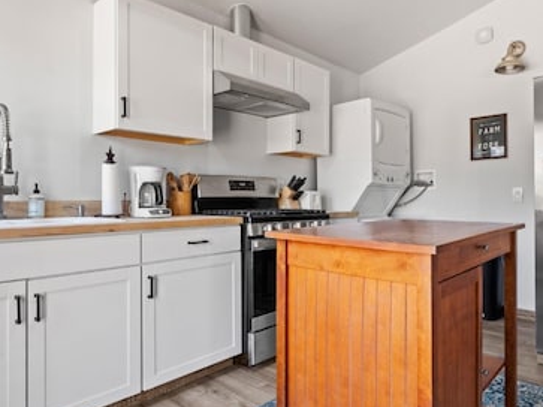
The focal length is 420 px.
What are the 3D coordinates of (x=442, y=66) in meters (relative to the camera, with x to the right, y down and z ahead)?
(1.61, -1.28, 3.85)

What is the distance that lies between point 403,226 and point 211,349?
142 cm

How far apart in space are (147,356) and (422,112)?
3231 mm

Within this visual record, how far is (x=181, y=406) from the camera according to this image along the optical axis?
85.2 inches

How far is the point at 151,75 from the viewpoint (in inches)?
102

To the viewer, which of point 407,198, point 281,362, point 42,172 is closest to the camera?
point 281,362

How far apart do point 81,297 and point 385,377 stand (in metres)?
1.41

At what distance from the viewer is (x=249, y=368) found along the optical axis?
8.50 feet

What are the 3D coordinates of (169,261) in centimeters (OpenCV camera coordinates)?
(-51, 30, 227)

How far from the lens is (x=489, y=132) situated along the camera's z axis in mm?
3521

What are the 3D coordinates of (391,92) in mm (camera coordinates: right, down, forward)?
(1238, -1135, 4262)

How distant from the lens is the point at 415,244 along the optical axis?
102 centimetres

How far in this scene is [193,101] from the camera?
110 inches

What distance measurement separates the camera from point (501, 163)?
3.46 metres

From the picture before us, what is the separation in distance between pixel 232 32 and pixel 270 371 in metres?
2.35

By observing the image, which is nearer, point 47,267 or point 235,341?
point 47,267

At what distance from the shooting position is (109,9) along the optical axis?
98.9 inches

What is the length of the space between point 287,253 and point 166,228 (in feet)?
3.41

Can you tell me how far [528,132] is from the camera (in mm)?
3287

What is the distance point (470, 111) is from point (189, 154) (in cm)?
248

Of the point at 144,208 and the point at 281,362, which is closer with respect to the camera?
the point at 281,362

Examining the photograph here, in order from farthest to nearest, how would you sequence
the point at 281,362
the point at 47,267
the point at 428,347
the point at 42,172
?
1. the point at 42,172
2. the point at 47,267
3. the point at 281,362
4. the point at 428,347

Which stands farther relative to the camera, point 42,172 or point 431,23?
point 431,23
